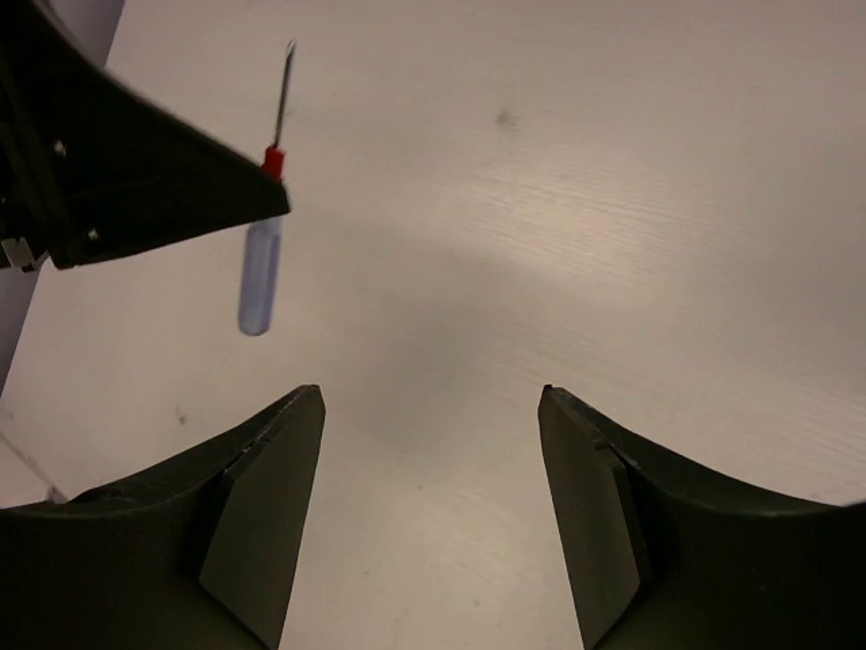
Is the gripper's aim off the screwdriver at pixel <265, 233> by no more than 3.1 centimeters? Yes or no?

No.

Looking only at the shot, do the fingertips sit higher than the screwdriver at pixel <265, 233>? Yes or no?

No.

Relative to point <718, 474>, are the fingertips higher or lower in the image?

Higher.

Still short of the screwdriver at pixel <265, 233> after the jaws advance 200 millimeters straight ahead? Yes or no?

No.

